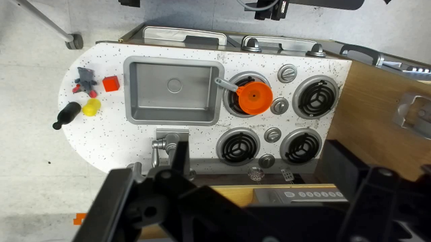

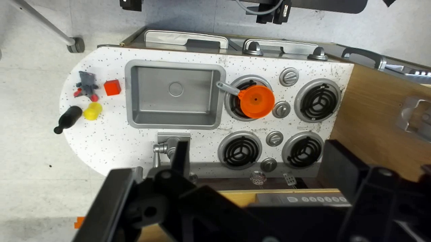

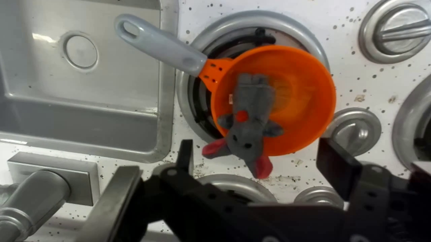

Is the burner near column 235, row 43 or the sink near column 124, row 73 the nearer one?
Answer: burner
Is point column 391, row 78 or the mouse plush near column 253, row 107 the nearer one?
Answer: mouse plush near column 253, row 107
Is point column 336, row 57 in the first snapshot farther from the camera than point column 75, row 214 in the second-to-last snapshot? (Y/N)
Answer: N
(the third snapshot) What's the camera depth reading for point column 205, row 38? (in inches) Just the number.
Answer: 7.8
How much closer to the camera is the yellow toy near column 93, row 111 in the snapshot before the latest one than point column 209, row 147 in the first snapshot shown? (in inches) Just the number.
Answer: 5.0
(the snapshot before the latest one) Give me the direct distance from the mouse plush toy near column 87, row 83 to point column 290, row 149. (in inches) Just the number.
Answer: 22.9
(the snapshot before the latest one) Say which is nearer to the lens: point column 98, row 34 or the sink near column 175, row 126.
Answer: sink near column 175, row 126
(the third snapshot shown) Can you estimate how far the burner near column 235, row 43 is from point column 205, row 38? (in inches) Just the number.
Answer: 1.0
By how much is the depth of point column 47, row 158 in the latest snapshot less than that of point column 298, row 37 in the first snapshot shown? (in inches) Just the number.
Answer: 35.2
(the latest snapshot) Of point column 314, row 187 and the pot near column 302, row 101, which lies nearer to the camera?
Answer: pot near column 302, row 101
